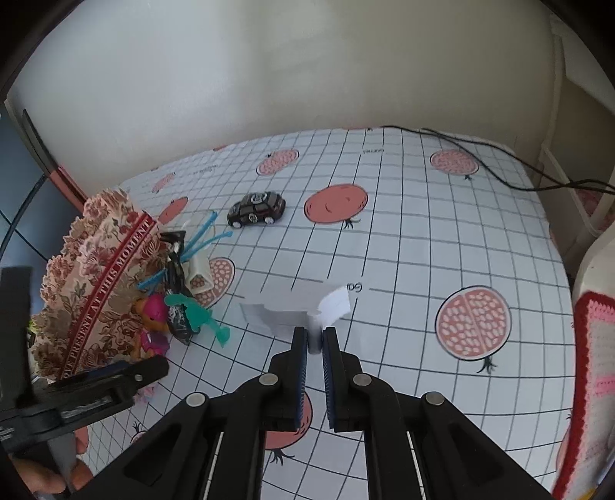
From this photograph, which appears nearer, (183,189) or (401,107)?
(401,107)

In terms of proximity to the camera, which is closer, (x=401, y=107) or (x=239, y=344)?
(x=239, y=344)

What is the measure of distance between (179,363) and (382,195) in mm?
280

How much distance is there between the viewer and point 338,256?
0.22 m

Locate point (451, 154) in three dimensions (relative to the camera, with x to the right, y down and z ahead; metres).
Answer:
(0.196, -0.163, 0.259)

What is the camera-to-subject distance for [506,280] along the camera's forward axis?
157 mm

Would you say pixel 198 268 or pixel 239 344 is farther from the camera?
pixel 198 268

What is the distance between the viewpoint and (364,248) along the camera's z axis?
0.21m

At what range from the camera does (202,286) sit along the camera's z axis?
0.744ft

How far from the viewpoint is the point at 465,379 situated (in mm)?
132

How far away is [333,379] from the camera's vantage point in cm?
8.1

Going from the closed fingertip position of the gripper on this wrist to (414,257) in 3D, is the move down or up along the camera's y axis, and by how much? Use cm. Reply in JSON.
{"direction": "up", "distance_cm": 4.8}

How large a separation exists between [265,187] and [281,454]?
0.31m

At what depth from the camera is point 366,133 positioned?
32.7 cm

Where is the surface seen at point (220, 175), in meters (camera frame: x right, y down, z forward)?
(-0.158, -0.165, 0.368)

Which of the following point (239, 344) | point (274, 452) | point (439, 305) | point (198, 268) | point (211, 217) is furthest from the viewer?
point (211, 217)

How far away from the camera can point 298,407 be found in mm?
69

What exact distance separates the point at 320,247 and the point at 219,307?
0.384ft

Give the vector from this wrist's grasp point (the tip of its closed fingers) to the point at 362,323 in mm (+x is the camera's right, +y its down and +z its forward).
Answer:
(39, 5, 49)

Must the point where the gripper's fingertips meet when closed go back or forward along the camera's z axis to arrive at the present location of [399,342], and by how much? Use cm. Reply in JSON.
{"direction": "forward", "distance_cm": 3.3}

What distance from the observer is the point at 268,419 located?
0.06 m

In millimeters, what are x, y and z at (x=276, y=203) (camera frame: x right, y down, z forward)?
(-38, -74, 251)

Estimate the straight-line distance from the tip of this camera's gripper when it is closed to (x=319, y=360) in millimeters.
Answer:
53

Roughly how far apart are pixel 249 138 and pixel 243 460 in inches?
21.92

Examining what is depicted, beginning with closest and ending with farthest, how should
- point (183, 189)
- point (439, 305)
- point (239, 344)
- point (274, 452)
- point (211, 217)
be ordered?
point (274, 452)
point (439, 305)
point (239, 344)
point (211, 217)
point (183, 189)

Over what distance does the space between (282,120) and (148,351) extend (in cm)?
45.7

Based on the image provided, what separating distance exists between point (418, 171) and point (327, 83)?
9.46 inches
